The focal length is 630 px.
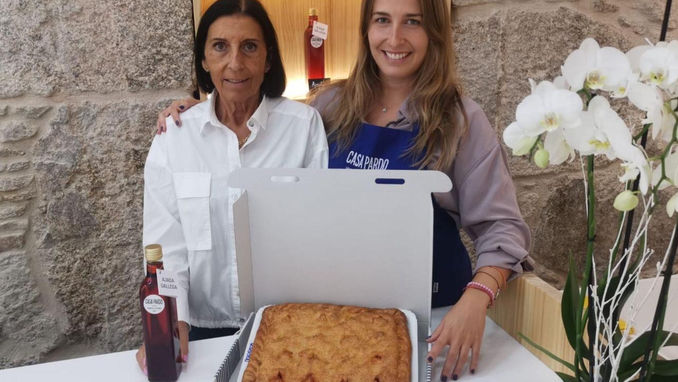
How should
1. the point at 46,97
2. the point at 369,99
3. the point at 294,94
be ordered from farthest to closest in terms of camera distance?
1. the point at 294,94
2. the point at 46,97
3. the point at 369,99

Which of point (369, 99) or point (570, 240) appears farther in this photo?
point (570, 240)

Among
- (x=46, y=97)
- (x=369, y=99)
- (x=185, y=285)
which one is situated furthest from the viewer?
(x=46, y=97)

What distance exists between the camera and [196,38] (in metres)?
1.54

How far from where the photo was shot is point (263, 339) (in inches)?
42.4

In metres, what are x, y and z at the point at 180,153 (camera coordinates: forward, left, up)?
(1.50, 0.38, 0.09)

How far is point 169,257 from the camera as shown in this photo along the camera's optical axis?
144cm

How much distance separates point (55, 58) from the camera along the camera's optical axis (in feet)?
6.37

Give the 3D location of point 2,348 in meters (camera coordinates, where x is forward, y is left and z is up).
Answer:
(2.04, 1.09, -0.51)

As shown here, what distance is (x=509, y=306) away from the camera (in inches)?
49.4

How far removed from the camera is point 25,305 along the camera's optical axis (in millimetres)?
2039

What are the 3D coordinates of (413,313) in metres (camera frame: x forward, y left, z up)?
(1.16, -0.14, -0.22)

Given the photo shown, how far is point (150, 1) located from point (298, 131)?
2.62 ft

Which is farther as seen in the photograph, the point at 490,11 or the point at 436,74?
the point at 490,11

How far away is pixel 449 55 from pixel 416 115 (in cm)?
20

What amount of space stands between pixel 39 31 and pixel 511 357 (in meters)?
1.64

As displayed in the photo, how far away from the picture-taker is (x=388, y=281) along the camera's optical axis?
1.17 meters

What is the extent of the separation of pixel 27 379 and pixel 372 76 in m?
1.04

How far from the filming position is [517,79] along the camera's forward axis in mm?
2333

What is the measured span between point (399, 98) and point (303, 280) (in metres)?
0.62

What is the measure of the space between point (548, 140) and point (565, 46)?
5.79ft

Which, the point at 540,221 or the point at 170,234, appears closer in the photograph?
the point at 170,234

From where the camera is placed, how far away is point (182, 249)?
1479 mm
